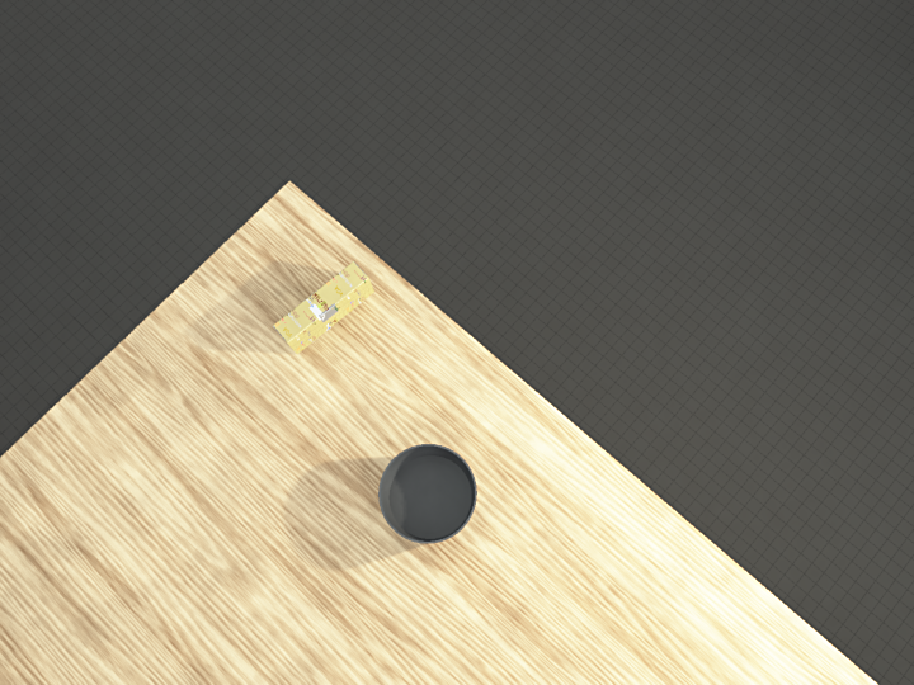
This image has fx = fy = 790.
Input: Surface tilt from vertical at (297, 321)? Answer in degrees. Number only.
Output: 90
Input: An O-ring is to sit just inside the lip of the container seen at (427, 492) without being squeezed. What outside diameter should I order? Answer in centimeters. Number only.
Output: 9
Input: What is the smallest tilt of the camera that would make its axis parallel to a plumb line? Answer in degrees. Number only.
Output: 16
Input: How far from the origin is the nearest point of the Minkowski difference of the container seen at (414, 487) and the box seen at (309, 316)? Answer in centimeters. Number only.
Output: 17
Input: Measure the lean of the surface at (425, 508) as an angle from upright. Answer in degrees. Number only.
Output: 90
